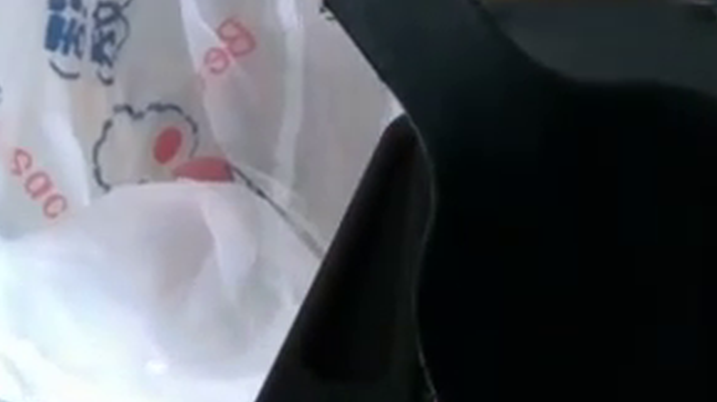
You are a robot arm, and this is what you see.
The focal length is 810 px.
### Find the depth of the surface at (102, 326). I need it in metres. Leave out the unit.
0.333

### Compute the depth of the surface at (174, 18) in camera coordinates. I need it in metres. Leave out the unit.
0.378

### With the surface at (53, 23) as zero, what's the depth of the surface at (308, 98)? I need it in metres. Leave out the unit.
-0.054

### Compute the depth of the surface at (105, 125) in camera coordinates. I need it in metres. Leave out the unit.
0.403

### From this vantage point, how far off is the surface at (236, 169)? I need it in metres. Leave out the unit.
0.345

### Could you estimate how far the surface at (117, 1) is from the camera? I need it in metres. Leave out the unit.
0.392

